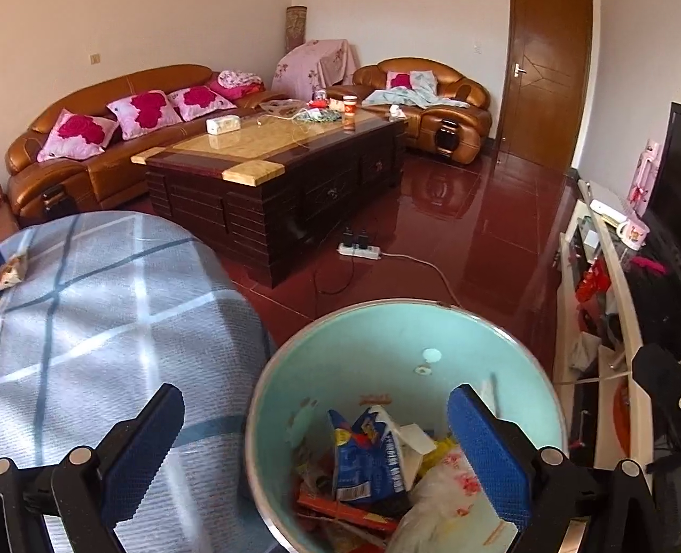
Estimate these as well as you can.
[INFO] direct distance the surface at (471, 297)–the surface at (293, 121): 1.15 meters
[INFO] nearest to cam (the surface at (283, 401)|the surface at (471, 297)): The surface at (283, 401)
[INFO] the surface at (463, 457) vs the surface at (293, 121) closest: The surface at (463, 457)
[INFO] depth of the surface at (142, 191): 1.73 meters
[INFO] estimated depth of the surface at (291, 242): 1.20 meters
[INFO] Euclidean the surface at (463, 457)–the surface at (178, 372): 0.23 meters
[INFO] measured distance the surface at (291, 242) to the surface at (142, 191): 1.24 meters
